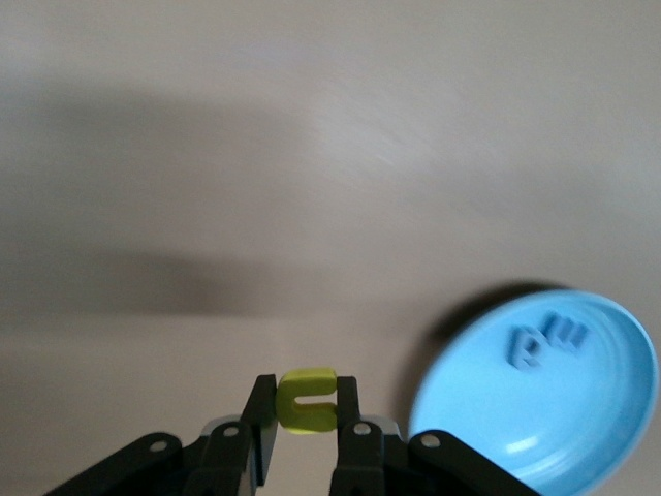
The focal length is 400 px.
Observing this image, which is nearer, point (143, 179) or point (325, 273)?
point (143, 179)

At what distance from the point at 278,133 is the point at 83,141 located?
10.7cm

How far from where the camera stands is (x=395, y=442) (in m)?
0.119

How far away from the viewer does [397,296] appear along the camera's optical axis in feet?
0.904

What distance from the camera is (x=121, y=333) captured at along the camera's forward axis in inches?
9.83

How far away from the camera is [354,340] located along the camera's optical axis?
0.916ft

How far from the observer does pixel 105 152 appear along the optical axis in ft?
0.725

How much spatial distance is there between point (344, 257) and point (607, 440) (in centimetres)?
27.2

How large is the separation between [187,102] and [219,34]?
0.040m

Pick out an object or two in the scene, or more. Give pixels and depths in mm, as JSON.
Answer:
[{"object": "small yellow letter", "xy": [287, 401], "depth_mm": 143}, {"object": "blue plate", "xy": [578, 413], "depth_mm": 326}]

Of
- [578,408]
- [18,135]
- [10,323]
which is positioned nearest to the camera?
[18,135]

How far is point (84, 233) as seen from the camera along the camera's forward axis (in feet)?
0.756

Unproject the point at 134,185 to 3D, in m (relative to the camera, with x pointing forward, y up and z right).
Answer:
(0.228, 0.037, -0.114)

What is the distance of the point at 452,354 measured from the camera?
0.874 feet

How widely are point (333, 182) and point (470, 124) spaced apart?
95 millimetres

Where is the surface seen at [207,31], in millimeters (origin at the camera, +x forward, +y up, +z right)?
(214, 118, -68)

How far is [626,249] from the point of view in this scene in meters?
0.299

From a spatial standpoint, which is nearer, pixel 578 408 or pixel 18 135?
pixel 18 135
